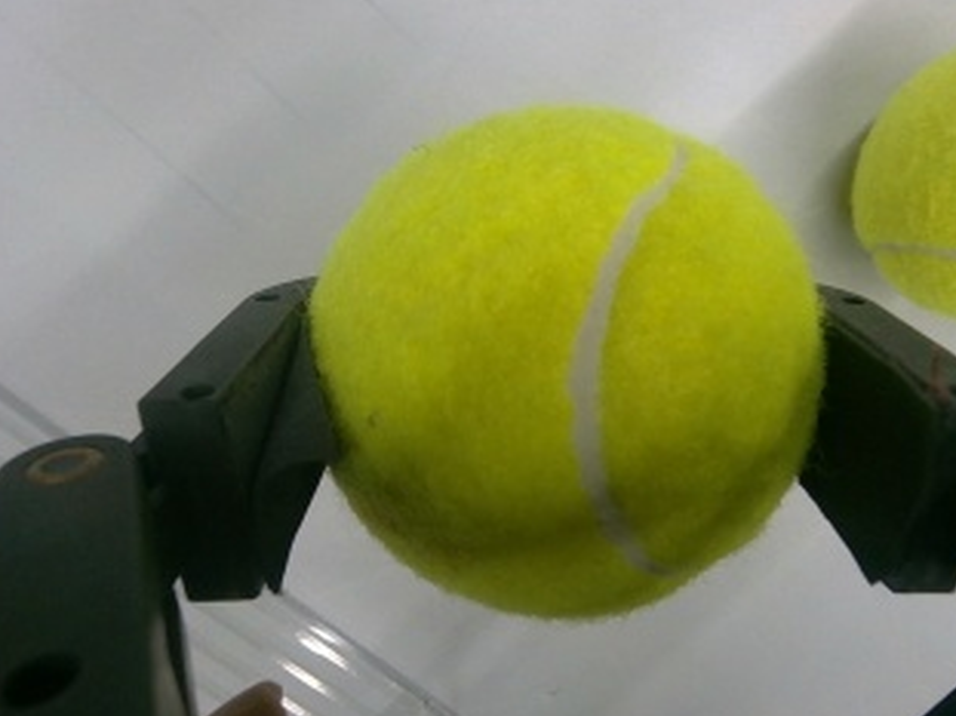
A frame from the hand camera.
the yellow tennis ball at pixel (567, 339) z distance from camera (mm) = 76
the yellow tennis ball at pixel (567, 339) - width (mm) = 65
